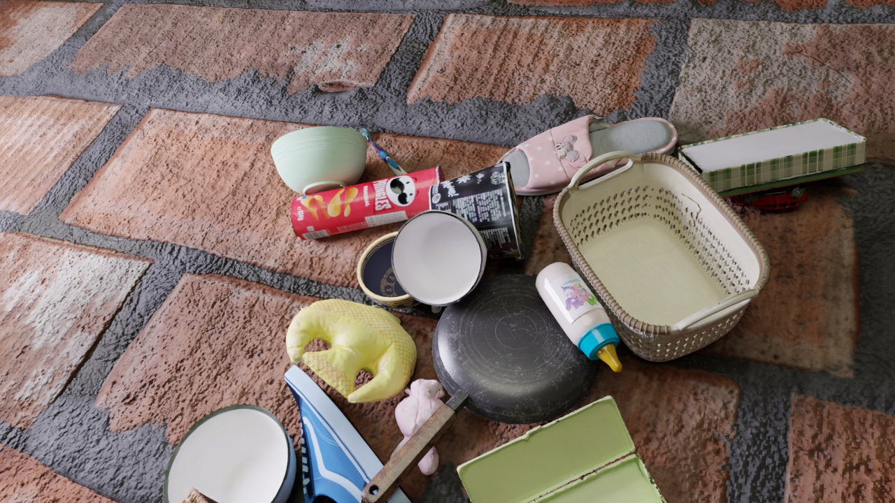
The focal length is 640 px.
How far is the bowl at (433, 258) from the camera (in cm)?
78.8
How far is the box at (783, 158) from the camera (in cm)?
84.8
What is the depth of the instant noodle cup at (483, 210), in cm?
86.6
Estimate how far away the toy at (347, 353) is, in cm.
81.6
